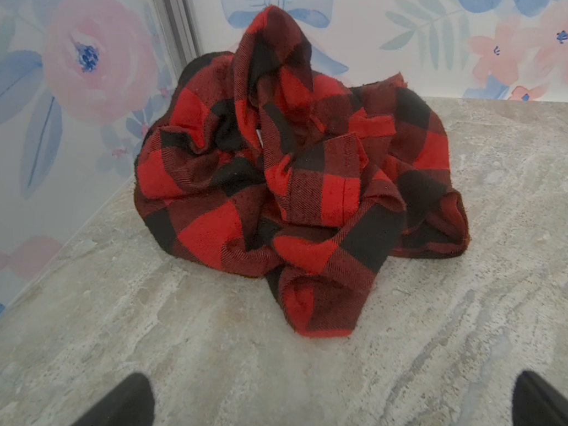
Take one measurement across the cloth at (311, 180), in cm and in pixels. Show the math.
Actual size ≈ 21.4 cm
Opposite edges: (173, 95), (435, 257)
Size in the image = sqrt((435 - 173)^2 + (257 - 95)^2) = 308 px
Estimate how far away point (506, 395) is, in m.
0.18
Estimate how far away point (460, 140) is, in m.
0.36
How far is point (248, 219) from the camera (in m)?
0.24
